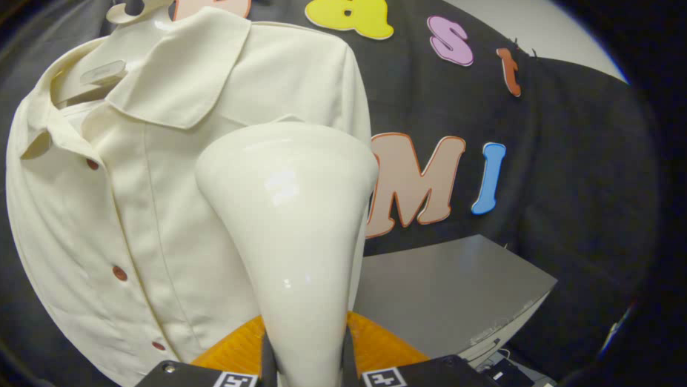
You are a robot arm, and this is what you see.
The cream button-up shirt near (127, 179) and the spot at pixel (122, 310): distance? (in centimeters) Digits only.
14.1
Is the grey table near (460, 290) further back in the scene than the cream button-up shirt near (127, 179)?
Yes.
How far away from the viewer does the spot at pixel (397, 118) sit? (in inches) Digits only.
22.5
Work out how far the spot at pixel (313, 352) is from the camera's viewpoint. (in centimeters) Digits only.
8.8
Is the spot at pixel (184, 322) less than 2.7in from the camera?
No.
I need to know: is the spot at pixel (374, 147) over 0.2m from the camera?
Yes.
